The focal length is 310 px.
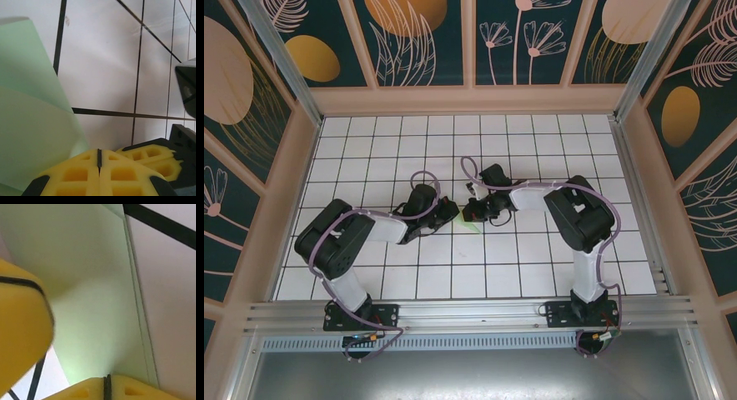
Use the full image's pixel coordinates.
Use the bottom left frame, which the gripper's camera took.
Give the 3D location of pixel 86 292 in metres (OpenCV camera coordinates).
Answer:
(-0.004, -0.003, 0.100)

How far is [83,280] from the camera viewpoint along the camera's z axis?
99mm

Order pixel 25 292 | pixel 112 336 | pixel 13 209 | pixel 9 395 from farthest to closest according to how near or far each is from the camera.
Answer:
pixel 9 395 > pixel 13 209 > pixel 112 336 > pixel 25 292

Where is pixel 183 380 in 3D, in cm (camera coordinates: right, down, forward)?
(2.2, 2.0, 8.2)

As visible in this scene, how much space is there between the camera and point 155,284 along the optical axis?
81mm

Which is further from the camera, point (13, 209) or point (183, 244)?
point (13, 209)

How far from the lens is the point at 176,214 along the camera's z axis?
73 mm

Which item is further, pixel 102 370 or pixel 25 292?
pixel 102 370

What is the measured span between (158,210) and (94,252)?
0.083 ft

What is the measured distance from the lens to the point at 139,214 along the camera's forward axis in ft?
0.263

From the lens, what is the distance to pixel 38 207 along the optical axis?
10.7 centimetres

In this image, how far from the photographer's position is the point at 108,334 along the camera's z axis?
0.317 ft

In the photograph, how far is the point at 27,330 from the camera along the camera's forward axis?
0.071 metres

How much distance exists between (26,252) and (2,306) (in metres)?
0.056

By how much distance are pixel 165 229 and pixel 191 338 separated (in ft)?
0.092

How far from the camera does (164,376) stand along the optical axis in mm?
86
